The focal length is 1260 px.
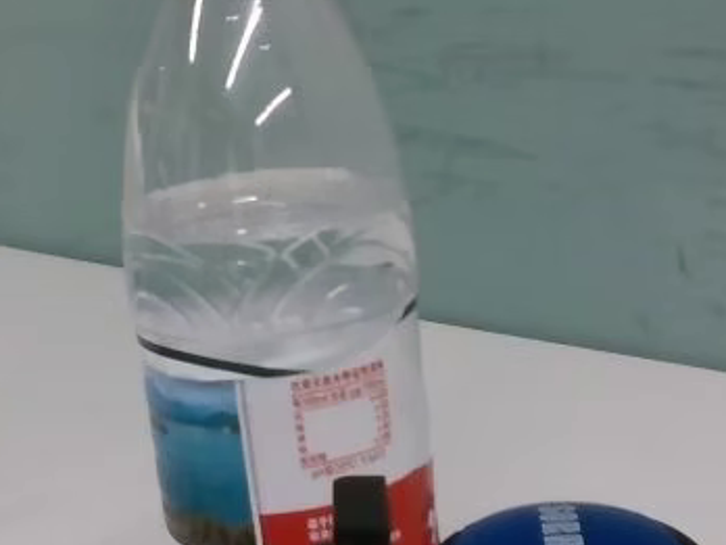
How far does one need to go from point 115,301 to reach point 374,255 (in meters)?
0.54

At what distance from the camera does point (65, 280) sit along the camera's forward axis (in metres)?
0.84

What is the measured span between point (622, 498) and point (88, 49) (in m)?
0.50

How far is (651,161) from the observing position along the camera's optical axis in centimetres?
56.3

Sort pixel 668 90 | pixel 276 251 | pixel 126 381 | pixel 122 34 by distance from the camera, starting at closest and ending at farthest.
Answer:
pixel 276 251
pixel 668 90
pixel 126 381
pixel 122 34

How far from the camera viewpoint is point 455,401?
1.842 feet

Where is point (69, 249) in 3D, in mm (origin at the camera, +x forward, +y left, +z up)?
(899, 210, 16)

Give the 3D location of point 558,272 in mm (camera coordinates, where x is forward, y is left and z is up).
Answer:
(614, -94, 0)

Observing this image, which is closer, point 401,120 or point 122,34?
point 401,120

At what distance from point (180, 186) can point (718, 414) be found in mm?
330

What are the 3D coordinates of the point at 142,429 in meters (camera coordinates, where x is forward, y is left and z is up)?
(0.567, 0.100, -0.071)

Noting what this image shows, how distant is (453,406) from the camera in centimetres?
55.6

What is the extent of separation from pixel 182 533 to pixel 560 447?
0.26 meters

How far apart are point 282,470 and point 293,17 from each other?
0.303 feet

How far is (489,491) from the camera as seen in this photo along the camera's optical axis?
47.2 cm

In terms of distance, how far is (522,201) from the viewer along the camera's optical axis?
2.019ft

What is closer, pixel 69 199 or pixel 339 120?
pixel 339 120

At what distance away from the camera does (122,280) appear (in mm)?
824

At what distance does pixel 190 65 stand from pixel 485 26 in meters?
0.37

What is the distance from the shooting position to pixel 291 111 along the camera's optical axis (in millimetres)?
254

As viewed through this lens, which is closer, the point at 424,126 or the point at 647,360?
the point at 647,360

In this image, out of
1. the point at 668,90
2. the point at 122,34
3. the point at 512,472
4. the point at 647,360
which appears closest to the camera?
the point at 512,472

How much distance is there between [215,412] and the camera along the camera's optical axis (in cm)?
25.8
